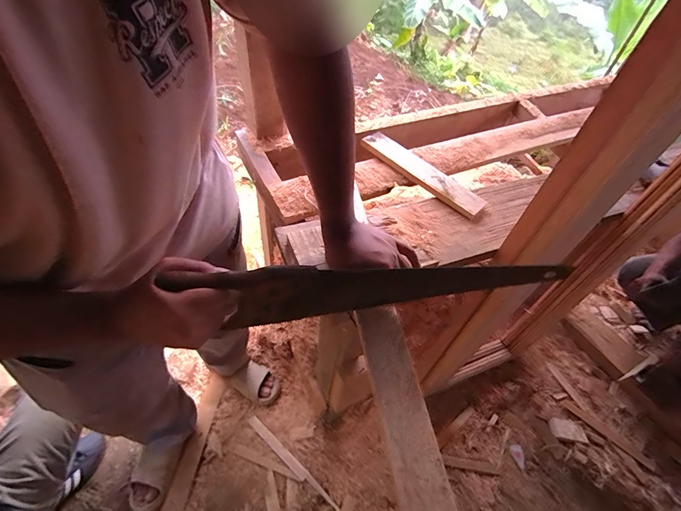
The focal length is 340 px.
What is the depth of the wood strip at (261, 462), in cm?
100.8
